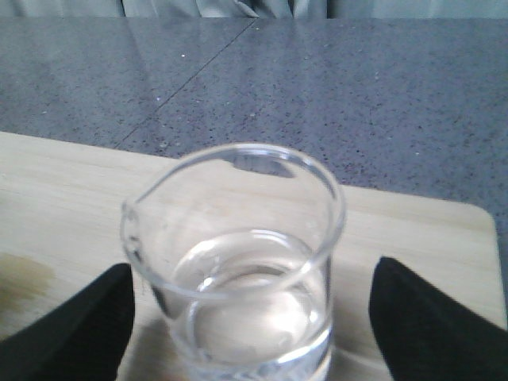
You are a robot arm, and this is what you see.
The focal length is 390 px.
In the image, the cup at (232, 236) is, relative to the wooden cutting board at (64, 190), on the right.
Pushing the cup at (232, 236) to the wooden cutting board at (64, 190) moves it, in depth from the camera, farther
